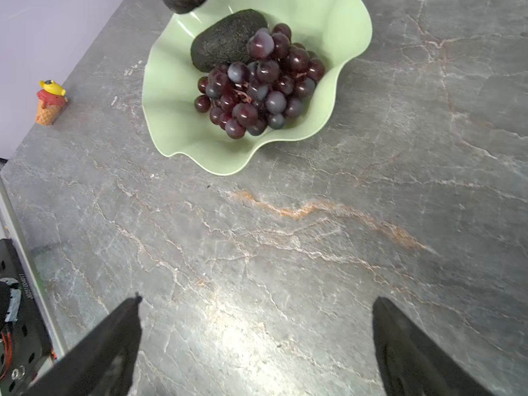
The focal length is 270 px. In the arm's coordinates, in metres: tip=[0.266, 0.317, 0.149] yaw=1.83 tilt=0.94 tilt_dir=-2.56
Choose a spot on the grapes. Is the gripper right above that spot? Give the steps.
Grapes: at (257, 83)
Spot straight below the gripper: (323, 295)
Gap right in the image ≈ -0.026 m
Gap up in the image ≈ 0.153 m
Image right, in the arm's axes = (cos(yaw), sin(yaw)) = (cos(1.83), sin(1.83)) = (-0.256, 0.967)
Image up, in the arm's axes = (-sin(yaw), cos(yaw)) = (-0.967, -0.256)
Move = gap right × image right + gap up × image up = -0.026 × (-0.256, 0.967) + 0.153 × (-0.967, -0.256) = (-0.141, -0.064) m
Goal = tip + move = (0.266, 0.317) + (-0.141, -0.064) = (0.125, 0.253) m
Distance to move = √((-0.141)² + (-0.064)²) = 0.155 m
Lined up (within 0.02 m)? 0.155 ≥ 0.02, so no
